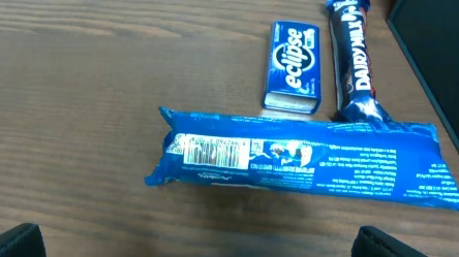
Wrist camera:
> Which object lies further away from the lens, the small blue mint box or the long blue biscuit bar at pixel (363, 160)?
the small blue mint box
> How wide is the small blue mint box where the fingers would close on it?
approx. 37 mm
